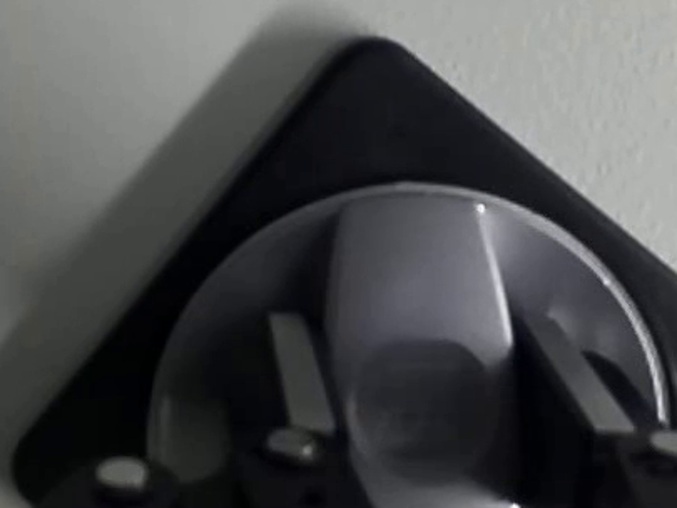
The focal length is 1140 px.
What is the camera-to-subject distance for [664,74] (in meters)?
0.168

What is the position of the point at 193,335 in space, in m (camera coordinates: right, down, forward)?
(-0.021, 0.012, 0.165)

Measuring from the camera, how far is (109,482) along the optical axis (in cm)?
11.8

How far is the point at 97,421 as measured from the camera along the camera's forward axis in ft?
0.546

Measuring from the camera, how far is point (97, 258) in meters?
0.164

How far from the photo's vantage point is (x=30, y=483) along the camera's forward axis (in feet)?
0.549

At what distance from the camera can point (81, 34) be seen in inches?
6.25

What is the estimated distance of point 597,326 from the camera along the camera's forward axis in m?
0.168

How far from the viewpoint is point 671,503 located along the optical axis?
0.119 metres

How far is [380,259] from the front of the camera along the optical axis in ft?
0.527
